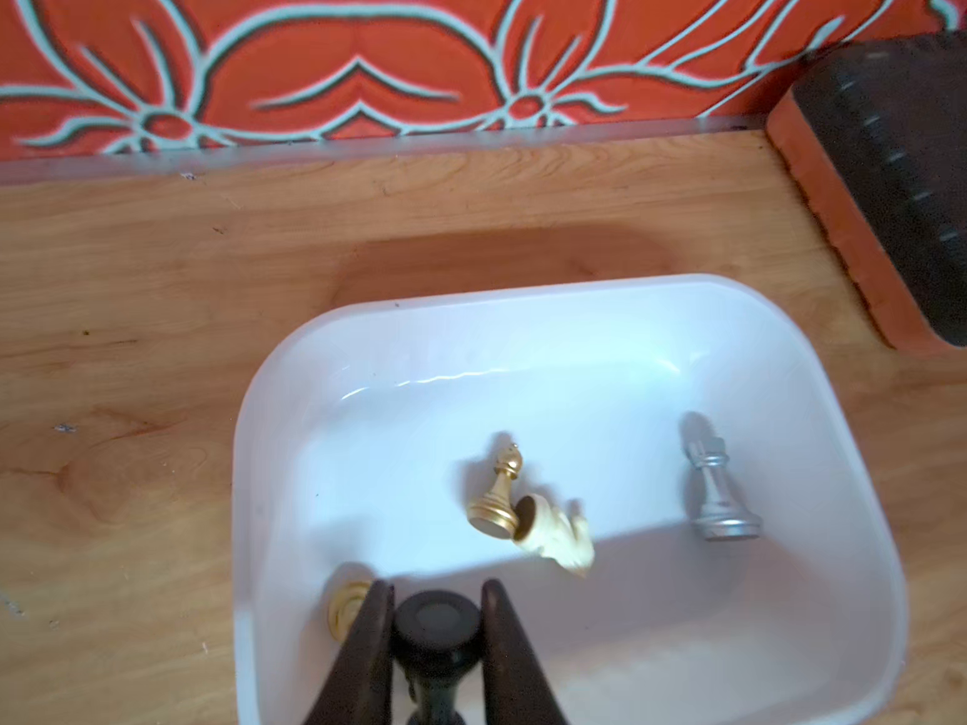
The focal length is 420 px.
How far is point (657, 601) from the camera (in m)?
0.207
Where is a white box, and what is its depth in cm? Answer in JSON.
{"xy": [244, 454], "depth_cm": 14.4}
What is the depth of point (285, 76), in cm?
24.2
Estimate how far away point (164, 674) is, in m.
0.177
